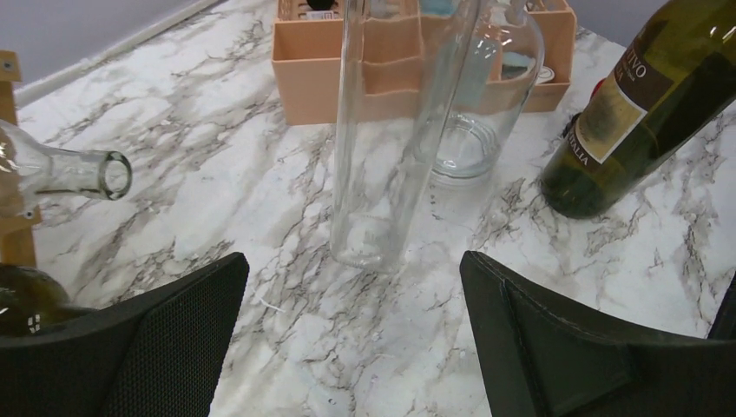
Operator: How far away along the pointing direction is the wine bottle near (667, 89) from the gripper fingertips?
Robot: Approximately 14 centimetres
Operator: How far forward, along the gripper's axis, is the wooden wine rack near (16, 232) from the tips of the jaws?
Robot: Approximately 9 centimetres
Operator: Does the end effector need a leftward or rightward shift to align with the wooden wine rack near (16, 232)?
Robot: Left
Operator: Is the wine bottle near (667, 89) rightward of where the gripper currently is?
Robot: Yes
